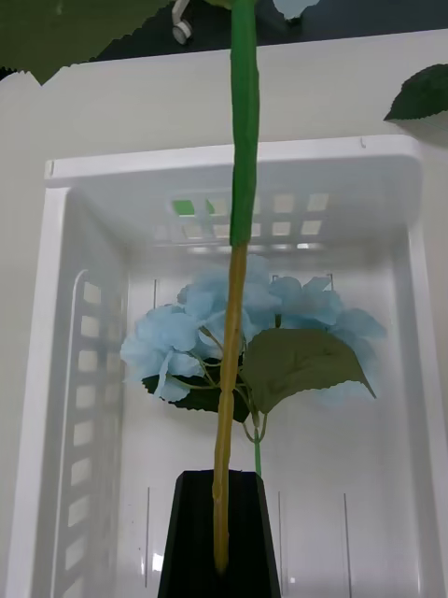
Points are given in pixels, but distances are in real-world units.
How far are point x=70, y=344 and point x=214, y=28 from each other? My estimate is 150.5 cm.
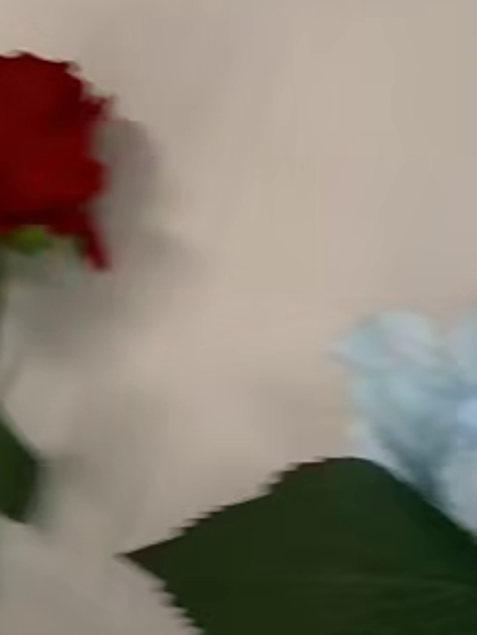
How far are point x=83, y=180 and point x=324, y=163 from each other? My estimate is 7.6 cm.
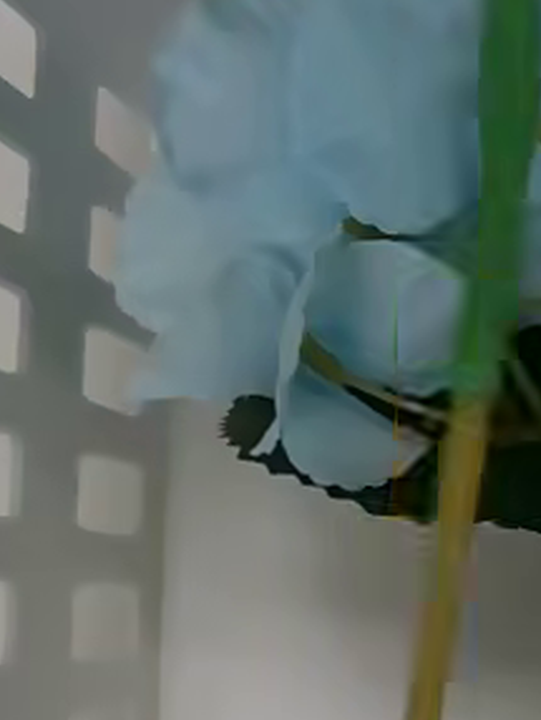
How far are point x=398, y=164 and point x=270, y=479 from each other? My estimate is 9.4 cm.
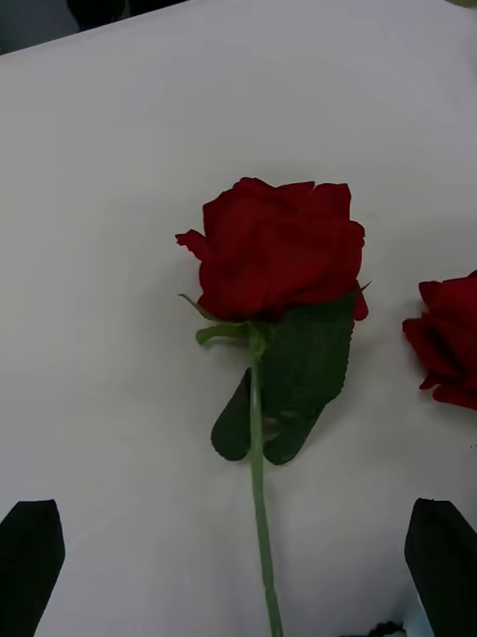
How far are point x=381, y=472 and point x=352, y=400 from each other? My estimate is 3.9 cm.
